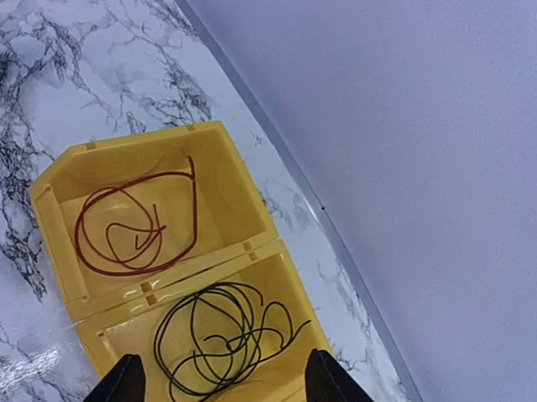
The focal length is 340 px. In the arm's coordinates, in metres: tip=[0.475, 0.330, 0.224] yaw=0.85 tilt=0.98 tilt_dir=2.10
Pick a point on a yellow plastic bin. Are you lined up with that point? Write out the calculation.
Yellow plastic bin: pixel (234, 223)
Spot straight below the gripper: (124, 355)
Error right in the picture ≈ 0.088 m
Error up in the picture ≈ 0.123 m
Picture right, in the arm's axes = (cos(yaw), sin(yaw)) = (cos(0.85), sin(0.85)) = (0.660, 0.751)
Picture up, in the arm's axes = (-sin(yaw), cos(yaw)) = (-0.751, 0.660)
Move = error right × picture right + error up × picture up = 0.088 × (0.660, 0.751) + 0.123 × (-0.751, 0.660) = (-0.034, 0.147) m
Target = tip + move = (0.475, 0.330) + (-0.034, 0.147) = (0.441, 0.477) m
Distance to move = √((-0.034)² + 0.147²) = 0.151 m
Lined up (within 0.02 m)? 0.151 ≥ 0.02, so no
